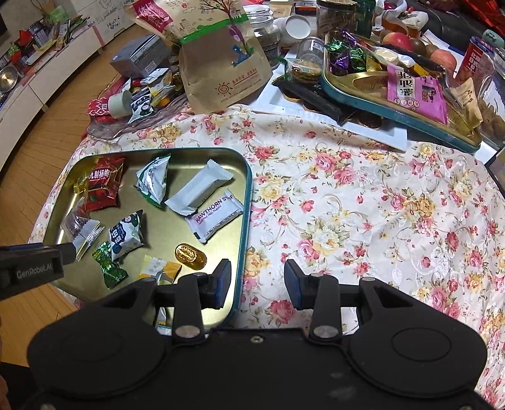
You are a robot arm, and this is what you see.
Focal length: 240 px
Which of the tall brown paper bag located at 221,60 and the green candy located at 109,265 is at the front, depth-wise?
That would be the green candy.
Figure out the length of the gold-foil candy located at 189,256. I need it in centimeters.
around 3.9 cm
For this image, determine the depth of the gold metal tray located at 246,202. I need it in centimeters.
Depth: 25.2 cm.
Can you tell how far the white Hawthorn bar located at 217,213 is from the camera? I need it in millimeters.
Around 268 mm.
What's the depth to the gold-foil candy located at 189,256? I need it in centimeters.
I'd say 24.8 cm.
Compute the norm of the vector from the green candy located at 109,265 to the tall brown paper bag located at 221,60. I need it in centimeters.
~33.0 cm
